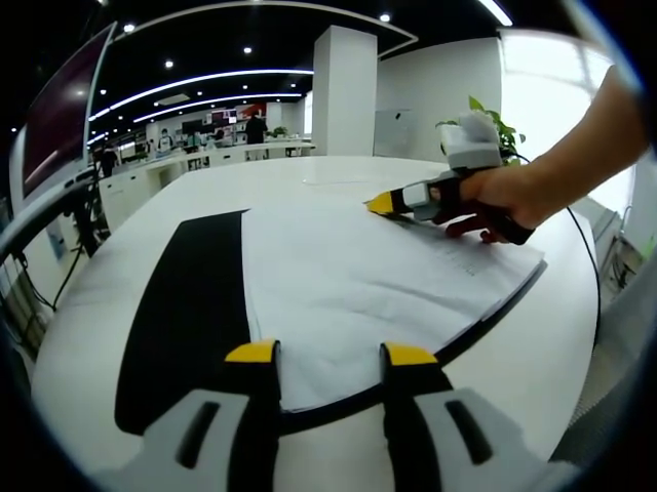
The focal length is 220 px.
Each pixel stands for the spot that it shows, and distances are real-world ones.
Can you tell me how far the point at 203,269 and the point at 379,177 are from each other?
1.710ft

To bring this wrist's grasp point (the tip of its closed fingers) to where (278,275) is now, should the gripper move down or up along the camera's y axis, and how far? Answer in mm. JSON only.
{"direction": "up", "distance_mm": 33}

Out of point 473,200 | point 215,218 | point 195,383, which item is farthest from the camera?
point 215,218

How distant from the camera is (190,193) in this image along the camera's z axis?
45.3cm

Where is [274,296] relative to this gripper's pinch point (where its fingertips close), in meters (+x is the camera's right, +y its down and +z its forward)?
(-0.046, -0.020, 0.042)

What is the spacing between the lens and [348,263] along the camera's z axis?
0.194 metres

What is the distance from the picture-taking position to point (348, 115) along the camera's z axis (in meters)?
2.480

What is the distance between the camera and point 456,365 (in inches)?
4.11

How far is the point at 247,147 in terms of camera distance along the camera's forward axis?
224.8 cm

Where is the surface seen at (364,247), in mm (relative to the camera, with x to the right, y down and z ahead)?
(35, 2, 218)

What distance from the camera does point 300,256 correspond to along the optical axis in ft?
0.676

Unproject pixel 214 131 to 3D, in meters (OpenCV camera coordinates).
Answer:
(-2.582, -2.527, 3.776)

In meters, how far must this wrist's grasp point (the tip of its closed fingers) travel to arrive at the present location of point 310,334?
0.020

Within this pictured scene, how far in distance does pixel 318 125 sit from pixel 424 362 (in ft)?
10.168

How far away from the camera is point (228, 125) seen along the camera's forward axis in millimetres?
3874

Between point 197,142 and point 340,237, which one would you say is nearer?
point 340,237

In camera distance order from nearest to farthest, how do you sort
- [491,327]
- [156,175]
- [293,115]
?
[491,327] → [156,175] → [293,115]

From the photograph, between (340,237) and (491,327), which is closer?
(491,327)

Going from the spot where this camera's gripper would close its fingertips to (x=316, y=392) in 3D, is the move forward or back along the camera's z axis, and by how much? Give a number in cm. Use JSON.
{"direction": "back", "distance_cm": 2.2}

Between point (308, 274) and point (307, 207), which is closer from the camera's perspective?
point (308, 274)

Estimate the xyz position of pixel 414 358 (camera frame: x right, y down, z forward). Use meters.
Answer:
(0.040, 0.055, 0.089)

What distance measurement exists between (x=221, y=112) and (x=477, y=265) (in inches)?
208.10

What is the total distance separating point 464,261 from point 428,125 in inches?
122.00

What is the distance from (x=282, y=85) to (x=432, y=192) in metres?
6.923

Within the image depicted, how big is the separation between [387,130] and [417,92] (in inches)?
34.37

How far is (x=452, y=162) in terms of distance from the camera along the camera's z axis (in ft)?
0.625

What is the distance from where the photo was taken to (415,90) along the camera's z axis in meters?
2.479
